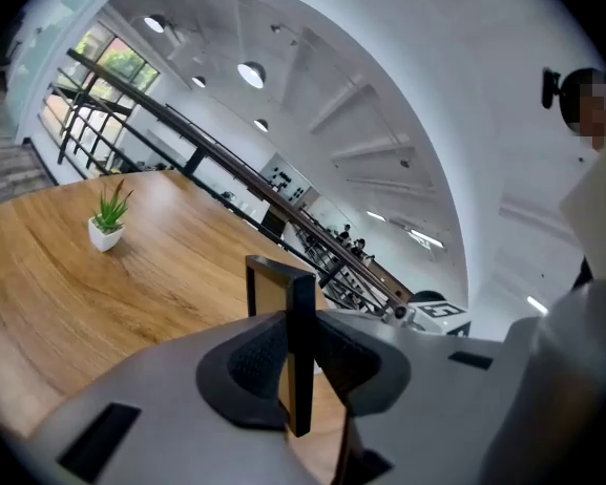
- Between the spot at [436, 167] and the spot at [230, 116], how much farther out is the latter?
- With the spot at [436, 167] set to zero depth, the spot at [230, 116] sits at 297 centimetres.
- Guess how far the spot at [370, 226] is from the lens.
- The spot at [370, 226] has a depth from the camera of 577 centimetres.
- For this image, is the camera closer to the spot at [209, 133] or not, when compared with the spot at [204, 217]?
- nope
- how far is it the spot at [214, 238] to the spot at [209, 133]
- From the spot at [214, 238] to the spot at [209, 133] it is 594 centimetres.
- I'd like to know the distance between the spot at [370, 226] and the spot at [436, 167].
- Measured in 3D, the distance from the spot at [370, 226] to the spot at [436, 167] is 483 centimetres.
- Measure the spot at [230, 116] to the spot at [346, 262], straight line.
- In the real scene, the spot at [230, 116] and the spot at [346, 262] are separated by 593 centimetres, point to point.
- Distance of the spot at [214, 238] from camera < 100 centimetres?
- yep
